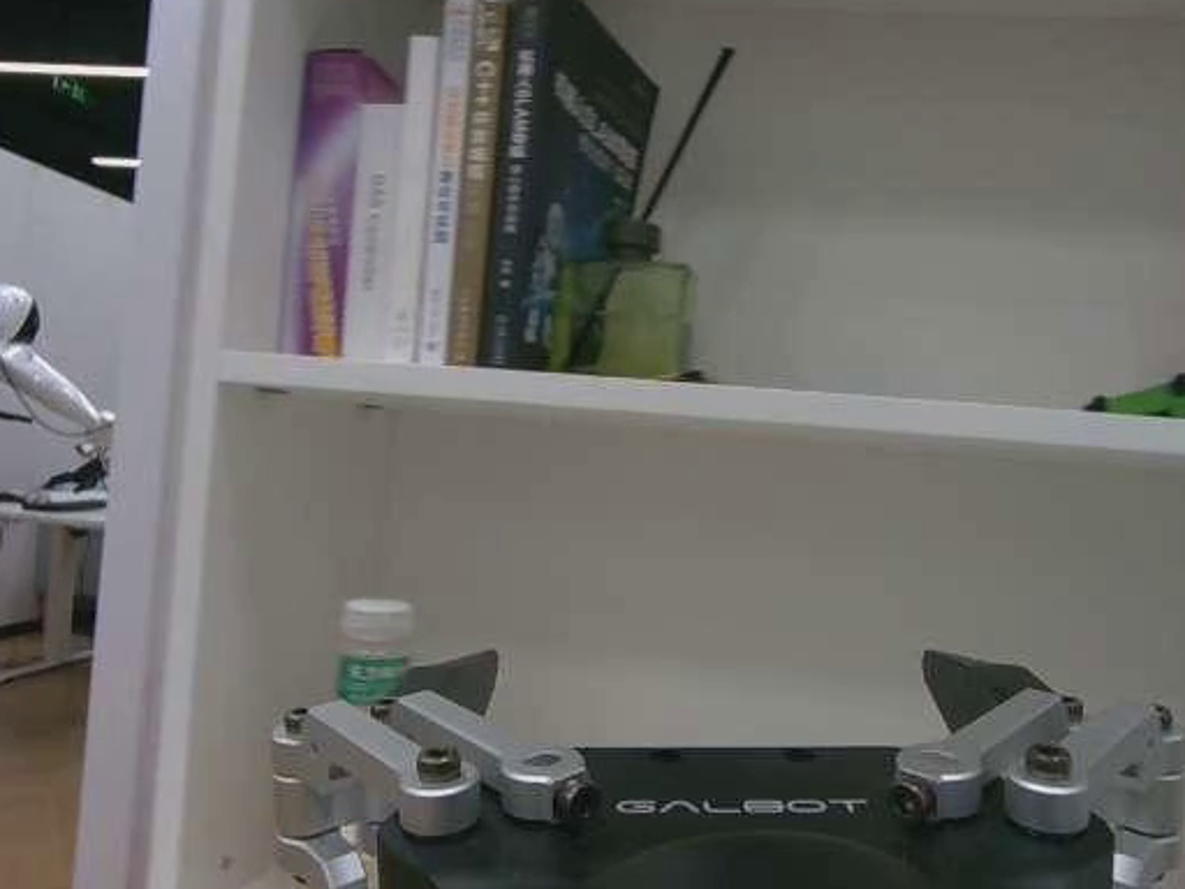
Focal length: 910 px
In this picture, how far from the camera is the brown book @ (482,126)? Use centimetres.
approx. 55.9 cm
